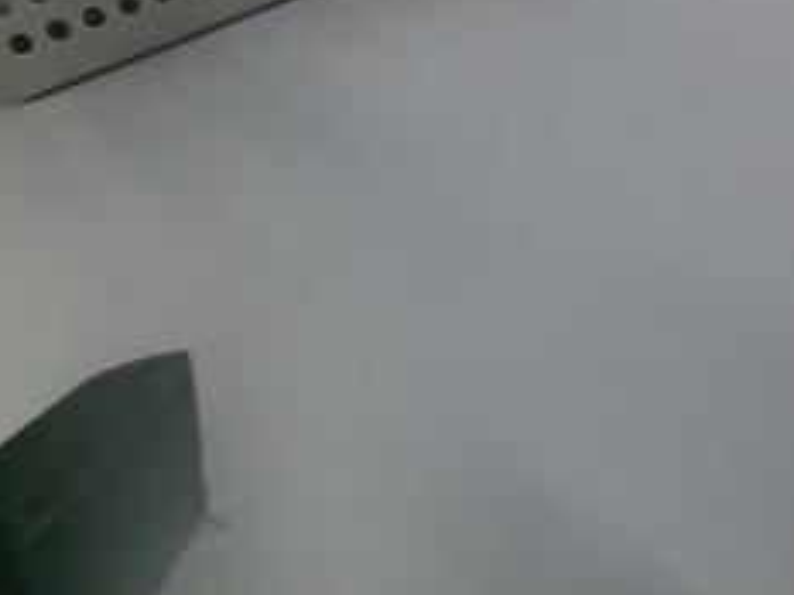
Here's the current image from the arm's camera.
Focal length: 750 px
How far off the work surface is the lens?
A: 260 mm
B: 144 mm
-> B
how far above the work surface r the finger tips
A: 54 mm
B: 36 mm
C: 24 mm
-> A
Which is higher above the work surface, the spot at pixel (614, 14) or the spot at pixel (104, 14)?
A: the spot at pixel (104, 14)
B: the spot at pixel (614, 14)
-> A
